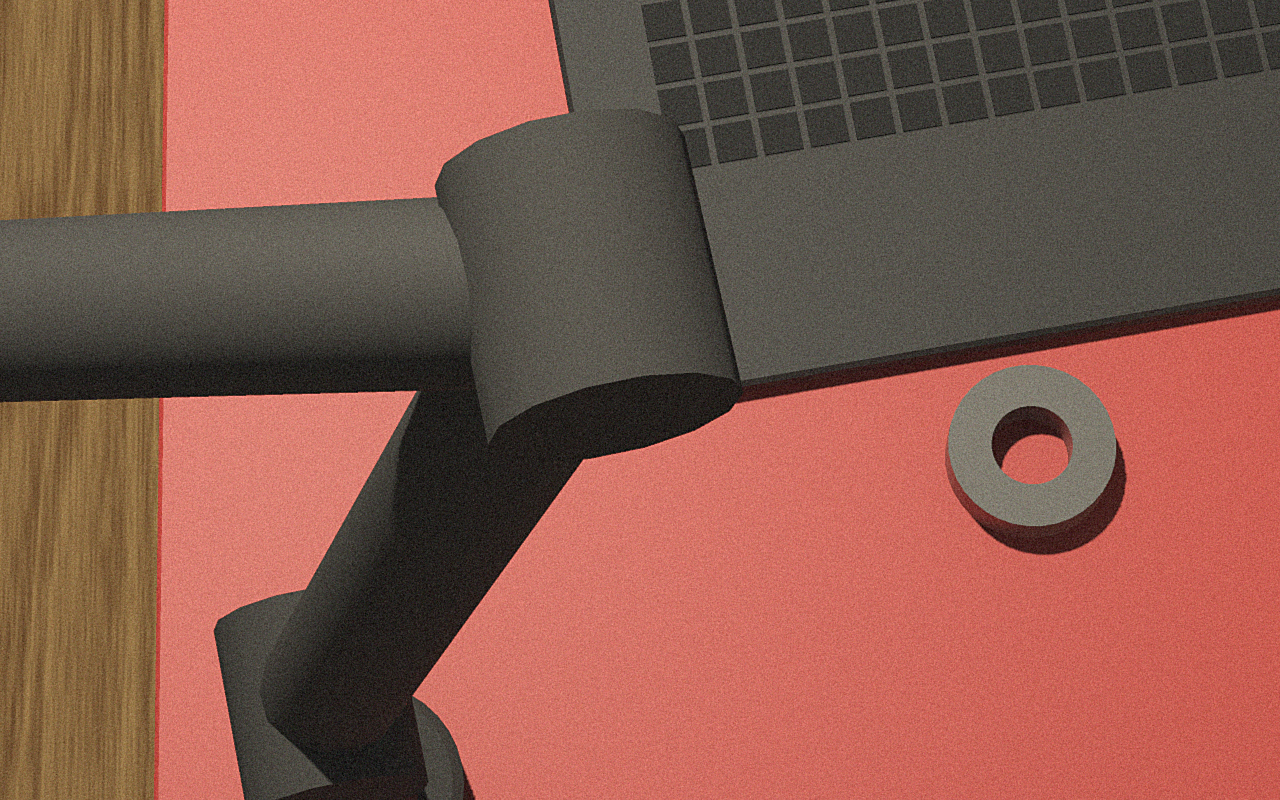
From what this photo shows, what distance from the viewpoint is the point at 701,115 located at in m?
1.481

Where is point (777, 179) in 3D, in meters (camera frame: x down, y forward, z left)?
(-0.089, 1.474, -0.055)

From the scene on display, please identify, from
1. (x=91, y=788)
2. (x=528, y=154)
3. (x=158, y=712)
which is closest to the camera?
(x=528, y=154)

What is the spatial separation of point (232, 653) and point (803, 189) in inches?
14.11

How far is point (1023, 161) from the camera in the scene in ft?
4.840

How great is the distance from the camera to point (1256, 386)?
57.47 inches

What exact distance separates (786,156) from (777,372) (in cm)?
9.1

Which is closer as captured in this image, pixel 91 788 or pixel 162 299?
pixel 162 299

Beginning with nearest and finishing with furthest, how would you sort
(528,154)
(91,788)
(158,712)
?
1. (528,154)
2. (158,712)
3. (91,788)

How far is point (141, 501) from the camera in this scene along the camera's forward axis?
2.340 m

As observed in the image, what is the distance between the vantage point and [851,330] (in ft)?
4.776

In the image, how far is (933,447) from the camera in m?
1.454

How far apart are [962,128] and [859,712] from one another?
243mm

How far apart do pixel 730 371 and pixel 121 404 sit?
5.057 feet

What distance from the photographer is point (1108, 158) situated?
147.5 cm

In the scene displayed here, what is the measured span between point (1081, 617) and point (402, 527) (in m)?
0.492

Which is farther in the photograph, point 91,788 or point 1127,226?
point 91,788

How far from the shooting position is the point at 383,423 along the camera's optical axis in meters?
1.459

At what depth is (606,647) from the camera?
143.2cm

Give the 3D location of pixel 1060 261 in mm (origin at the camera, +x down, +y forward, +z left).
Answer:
(-55, 1463, -168)

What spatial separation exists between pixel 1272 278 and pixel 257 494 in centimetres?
41.4

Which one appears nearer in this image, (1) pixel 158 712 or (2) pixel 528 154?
(2) pixel 528 154

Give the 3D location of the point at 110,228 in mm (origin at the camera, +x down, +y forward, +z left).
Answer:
(-43, 922, 134)
